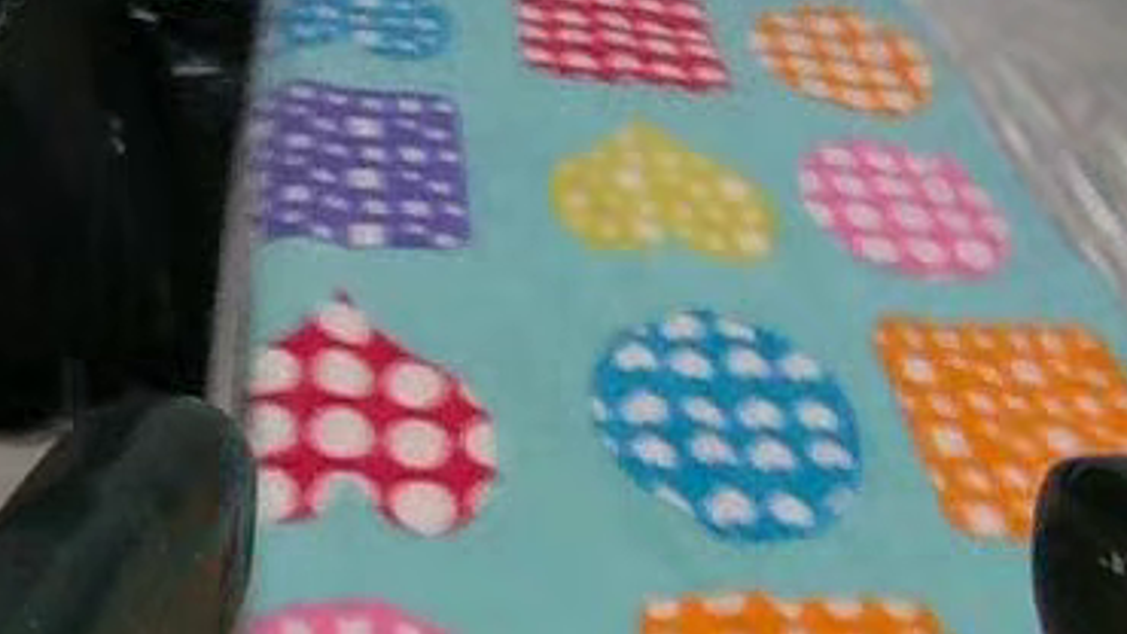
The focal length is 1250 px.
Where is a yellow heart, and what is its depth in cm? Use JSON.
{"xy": [638, 193], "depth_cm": 68.7}
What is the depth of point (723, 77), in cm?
79.5
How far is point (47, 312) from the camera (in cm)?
90.2
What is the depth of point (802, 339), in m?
0.626
